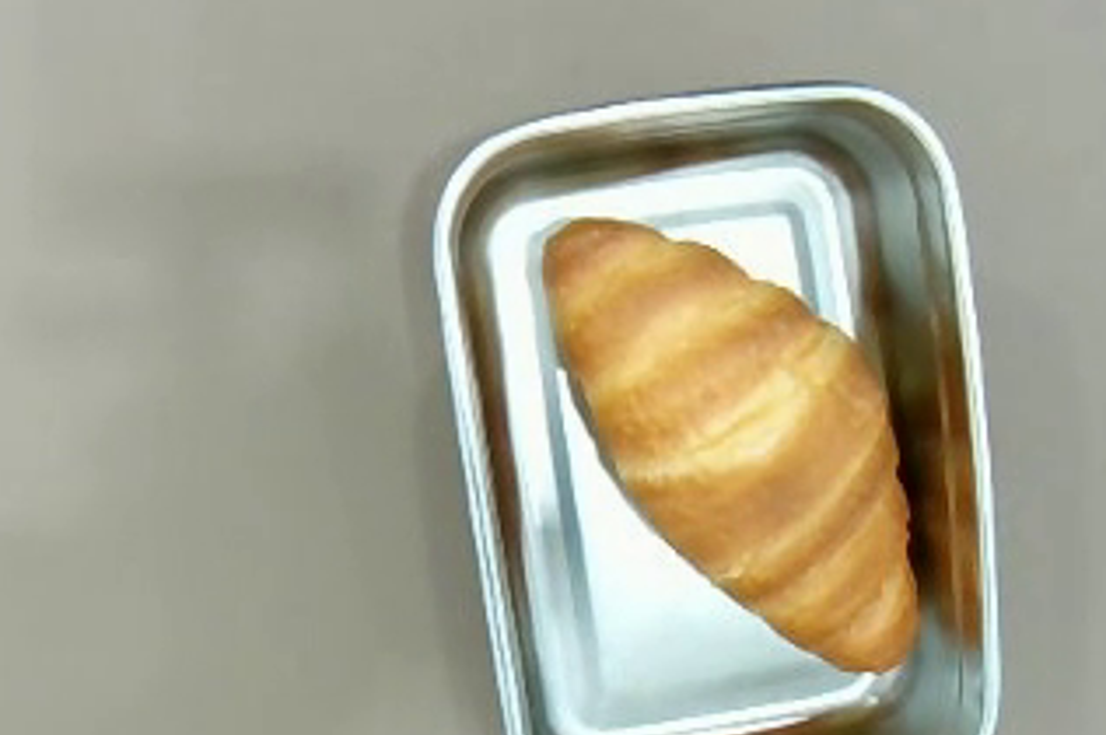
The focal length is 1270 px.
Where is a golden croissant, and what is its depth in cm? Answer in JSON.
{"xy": [736, 414], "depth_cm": 29.2}
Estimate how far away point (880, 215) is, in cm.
31.2
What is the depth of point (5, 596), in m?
0.365
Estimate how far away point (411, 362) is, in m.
0.344
